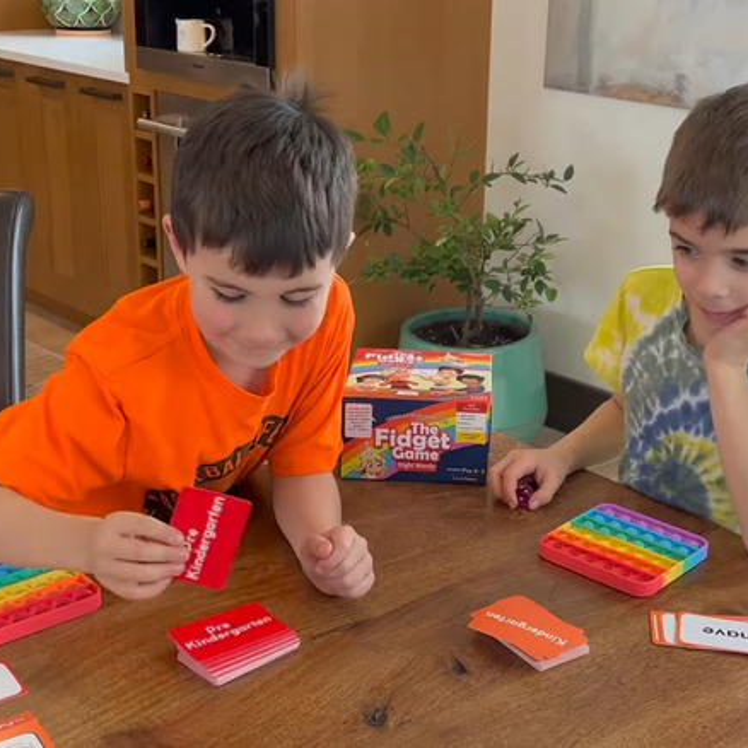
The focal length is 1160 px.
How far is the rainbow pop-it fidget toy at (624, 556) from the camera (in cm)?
112.0
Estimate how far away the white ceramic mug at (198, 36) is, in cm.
335.2
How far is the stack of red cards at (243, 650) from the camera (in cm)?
94.4
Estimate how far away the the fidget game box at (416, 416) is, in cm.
128.3
